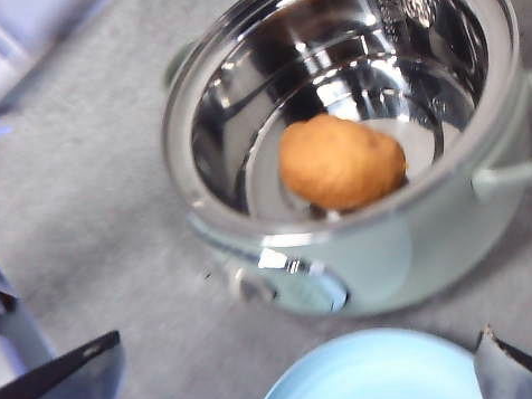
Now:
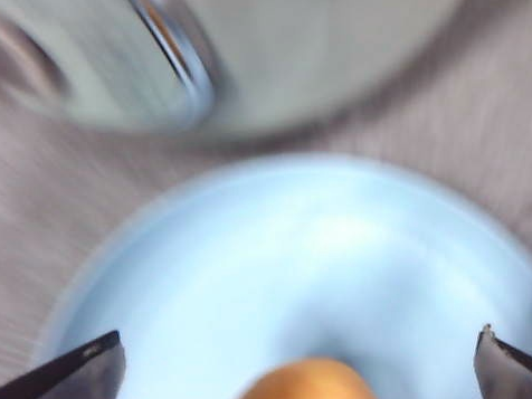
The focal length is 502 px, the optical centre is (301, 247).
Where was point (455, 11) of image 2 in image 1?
[504, 236]
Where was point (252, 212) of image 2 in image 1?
[367, 359]
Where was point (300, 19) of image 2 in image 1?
[390, 276]
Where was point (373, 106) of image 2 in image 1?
[447, 295]
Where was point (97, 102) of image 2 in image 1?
[291, 304]
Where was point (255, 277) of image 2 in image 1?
[367, 397]
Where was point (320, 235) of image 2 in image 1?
[406, 376]
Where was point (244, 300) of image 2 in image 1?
out of view
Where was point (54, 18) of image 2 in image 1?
[279, 279]
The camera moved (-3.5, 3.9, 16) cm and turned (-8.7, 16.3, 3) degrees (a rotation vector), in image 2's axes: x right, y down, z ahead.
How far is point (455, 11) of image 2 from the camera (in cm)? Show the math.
In image 1: (504, 236)
Lens distortion: small
With the camera's turn undone = (504, 236) rotated by (8.7, -16.3, -3) degrees = (350, 155)
Disparity in y = 155 − 11 = 144 px
Pixels from centre = 155 − 247 = -92 px
Depth = (focal length × move down − pixels from centre × move ahead) / disparity = (502 × 3.9 − (-92) × 16) / 144 = (1957.8 − (-1472)) / 144 = 3429.8 / 144 = 23.8 cm
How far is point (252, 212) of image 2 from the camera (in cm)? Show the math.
In image 1: (367, 359)
Lens distortion: small
With the camera's turn undone = (367, 359) rotated by (8.7, -16.3, -3) degrees = (227, 281)
Disparity in y = 281 − 212 = 69 px
Pixels from centre = 281 − 247 = 34 px
Depth = (focal length × move down − pixels from centre × move ahead) / disparity = (502 × 3.9 − 34 × 16) / 69 = (1957.8 − 544) / 69 = 1413.8 / 69 = 20.5 cm
